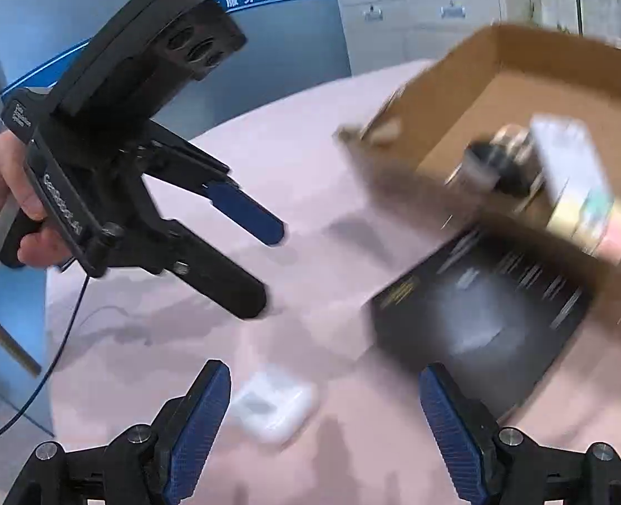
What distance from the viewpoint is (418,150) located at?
1.059ft

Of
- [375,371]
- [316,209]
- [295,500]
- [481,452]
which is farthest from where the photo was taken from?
[316,209]

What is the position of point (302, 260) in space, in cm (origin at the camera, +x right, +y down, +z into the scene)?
(-0.7, 0.7, 28.8)

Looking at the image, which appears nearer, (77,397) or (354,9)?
(77,397)

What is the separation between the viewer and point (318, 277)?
0.880 ft

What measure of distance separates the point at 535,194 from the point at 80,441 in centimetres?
39.7

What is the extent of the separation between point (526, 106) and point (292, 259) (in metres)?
0.321

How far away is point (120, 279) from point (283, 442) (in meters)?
0.270

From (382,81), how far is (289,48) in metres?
0.849

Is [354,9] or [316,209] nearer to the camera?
[316,209]

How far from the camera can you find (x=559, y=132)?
0.779 feet

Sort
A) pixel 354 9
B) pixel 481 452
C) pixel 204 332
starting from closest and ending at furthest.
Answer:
pixel 481 452 < pixel 204 332 < pixel 354 9

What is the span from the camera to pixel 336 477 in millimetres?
148

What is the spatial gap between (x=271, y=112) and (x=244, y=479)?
2.296 ft

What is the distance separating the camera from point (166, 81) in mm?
131

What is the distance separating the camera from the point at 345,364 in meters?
0.202

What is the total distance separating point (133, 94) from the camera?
123 mm

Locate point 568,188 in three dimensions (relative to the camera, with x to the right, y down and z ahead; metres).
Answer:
(0.172, -0.047, 0.181)

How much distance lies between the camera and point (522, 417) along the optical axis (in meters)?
0.144

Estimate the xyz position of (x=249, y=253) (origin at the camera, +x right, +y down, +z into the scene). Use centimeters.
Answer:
(-5.6, 0.0, 31.5)

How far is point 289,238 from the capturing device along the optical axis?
0.319m

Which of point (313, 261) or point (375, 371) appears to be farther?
point (313, 261)

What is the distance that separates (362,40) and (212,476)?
66.00 inches
